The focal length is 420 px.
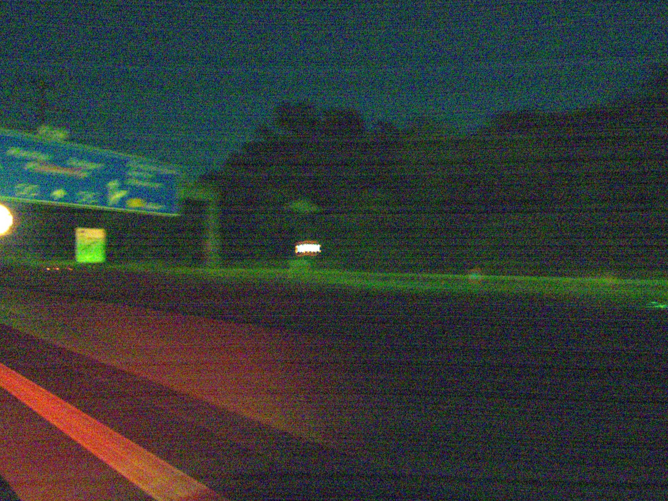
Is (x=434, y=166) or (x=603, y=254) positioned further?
(x=434, y=166)

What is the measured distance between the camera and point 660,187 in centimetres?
2594

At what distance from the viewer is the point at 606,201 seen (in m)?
21.9

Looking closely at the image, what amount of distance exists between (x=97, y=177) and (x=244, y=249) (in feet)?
46.6

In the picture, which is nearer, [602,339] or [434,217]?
[602,339]

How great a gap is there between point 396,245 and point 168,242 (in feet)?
92.7

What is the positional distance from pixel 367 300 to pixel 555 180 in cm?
3554

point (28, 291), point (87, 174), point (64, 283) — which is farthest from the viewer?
point (87, 174)

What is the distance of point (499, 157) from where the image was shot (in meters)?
29.1

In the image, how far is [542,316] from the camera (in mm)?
2924

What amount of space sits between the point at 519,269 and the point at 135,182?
2806cm

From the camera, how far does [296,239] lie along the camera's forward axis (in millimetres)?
36222

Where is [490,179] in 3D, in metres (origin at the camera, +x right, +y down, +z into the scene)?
(11.83, -5.25, 32.61)

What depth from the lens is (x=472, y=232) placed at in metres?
29.8

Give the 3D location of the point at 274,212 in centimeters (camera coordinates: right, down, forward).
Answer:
(-523, -327, 3642)

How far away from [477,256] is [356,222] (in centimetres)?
829

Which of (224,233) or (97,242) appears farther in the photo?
(97,242)

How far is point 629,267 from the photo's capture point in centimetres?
2061

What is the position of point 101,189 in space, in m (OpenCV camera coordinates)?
(-17.47, -4.45, 30.05)

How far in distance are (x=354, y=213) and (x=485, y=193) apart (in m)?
10.2

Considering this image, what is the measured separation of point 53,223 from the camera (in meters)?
69.6

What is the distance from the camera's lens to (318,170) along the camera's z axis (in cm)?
4196

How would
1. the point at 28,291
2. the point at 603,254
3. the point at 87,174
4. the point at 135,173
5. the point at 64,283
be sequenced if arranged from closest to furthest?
the point at 64,283 < the point at 28,291 < the point at 603,254 < the point at 87,174 < the point at 135,173
